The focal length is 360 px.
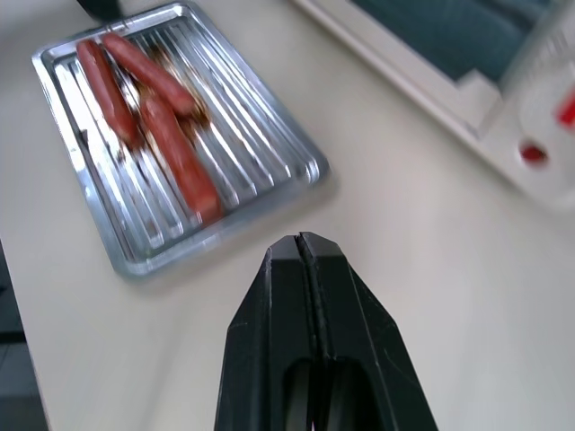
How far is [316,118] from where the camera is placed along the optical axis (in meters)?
0.267

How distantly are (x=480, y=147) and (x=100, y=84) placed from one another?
0.260 meters

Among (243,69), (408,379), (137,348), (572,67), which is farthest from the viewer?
(243,69)

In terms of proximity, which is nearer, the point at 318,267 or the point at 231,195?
the point at 318,267

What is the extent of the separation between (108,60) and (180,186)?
14.1 centimetres

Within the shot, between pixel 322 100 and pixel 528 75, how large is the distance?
0.144m

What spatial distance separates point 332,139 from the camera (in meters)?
0.257

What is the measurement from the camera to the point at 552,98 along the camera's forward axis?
0.152 meters

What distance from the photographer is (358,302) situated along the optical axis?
6.7 centimetres

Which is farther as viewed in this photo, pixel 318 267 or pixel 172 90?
pixel 172 90

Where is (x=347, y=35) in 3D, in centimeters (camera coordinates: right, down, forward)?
(5.3, -14.8, 28.8)

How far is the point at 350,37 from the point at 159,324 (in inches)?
10.10

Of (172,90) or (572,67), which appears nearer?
(572,67)

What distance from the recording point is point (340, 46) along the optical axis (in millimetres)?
297

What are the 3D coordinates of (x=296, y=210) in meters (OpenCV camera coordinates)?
(0.009, -0.003, 0.229)

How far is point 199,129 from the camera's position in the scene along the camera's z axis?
255 millimetres

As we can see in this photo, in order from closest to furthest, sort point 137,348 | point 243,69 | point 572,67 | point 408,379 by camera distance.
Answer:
point 408,379 → point 572,67 → point 137,348 → point 243,69

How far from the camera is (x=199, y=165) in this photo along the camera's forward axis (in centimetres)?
23.0

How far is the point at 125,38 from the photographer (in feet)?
0.988

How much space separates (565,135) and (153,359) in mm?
226

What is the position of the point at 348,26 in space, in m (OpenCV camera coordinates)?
(0.053, -0.155, 0.287)

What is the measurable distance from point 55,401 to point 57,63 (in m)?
0.256

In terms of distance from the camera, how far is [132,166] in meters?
0.238
